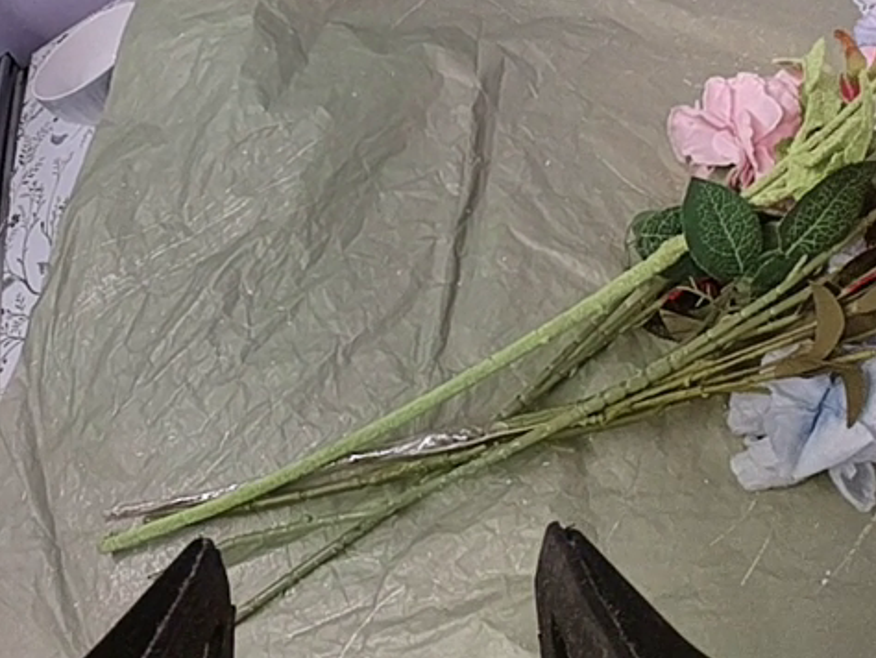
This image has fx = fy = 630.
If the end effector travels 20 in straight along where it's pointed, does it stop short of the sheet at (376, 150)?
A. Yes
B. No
B
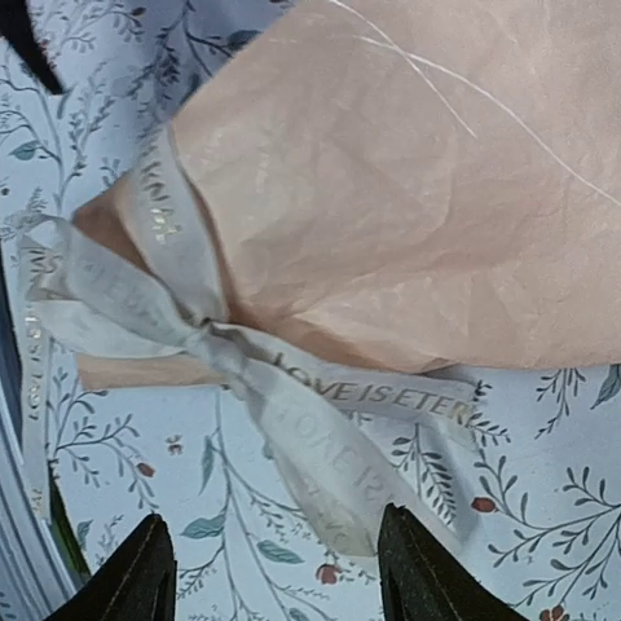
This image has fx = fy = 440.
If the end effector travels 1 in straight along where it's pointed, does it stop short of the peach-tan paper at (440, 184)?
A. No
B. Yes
B
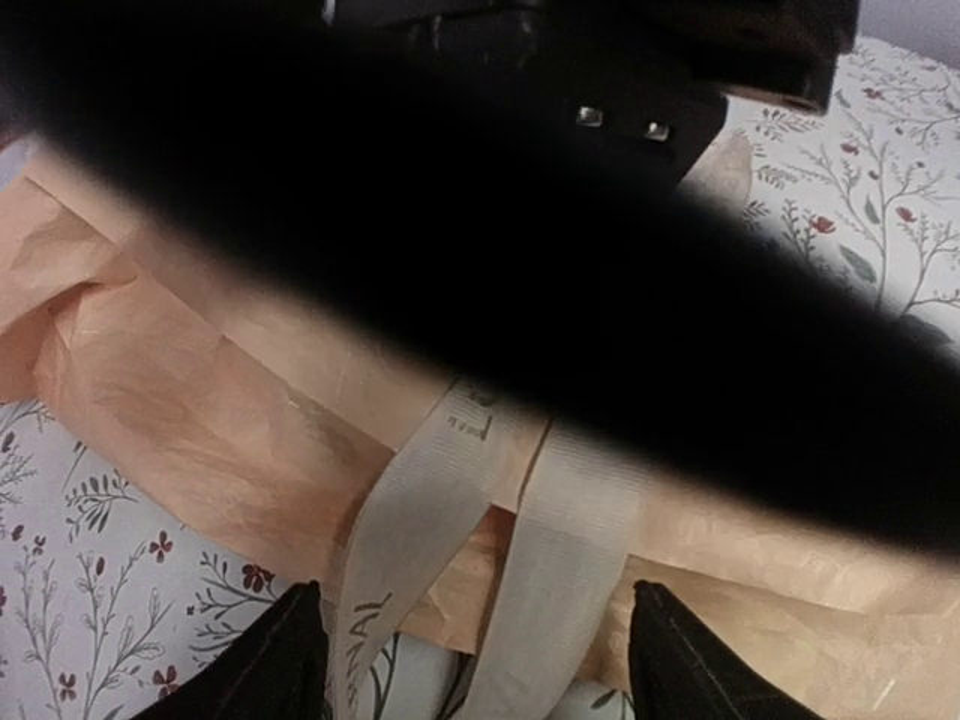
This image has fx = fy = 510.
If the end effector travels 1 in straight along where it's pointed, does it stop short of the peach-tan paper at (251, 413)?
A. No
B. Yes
B
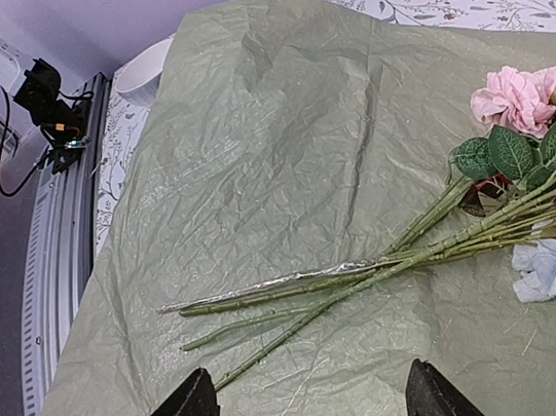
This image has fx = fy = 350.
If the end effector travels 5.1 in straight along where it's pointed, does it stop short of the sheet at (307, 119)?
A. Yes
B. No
A
